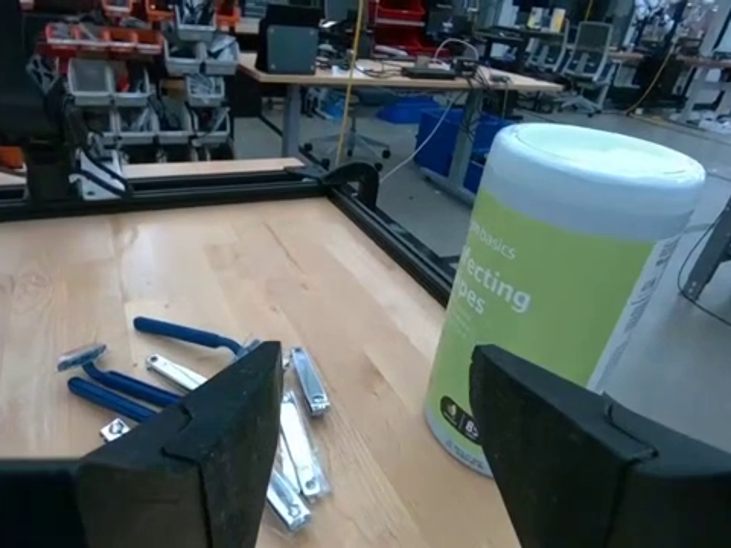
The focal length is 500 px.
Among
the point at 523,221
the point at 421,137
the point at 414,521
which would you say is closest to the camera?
the point at 523,221

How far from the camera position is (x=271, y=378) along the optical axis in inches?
3.46

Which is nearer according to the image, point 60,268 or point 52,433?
point 52,433

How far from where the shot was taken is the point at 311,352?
419mm

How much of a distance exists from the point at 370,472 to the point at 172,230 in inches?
15.76

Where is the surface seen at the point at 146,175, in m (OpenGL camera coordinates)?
(-0.321, 0.144, -0.696)

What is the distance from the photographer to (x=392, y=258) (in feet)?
1.938

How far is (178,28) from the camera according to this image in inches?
73.87

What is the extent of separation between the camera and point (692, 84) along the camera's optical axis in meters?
5.290

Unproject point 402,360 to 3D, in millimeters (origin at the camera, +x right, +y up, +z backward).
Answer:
(31, -74, -427)

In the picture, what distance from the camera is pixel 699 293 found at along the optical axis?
243.2 centimetres

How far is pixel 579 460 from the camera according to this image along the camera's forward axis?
0.069 metres

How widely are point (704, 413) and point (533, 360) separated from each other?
1837mm

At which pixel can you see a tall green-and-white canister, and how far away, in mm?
(567, 297), 260 mm

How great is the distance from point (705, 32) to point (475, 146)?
3674mm

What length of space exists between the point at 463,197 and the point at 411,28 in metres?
1.619

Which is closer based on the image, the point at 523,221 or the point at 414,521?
the point at 523,221

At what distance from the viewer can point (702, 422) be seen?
1696 mm
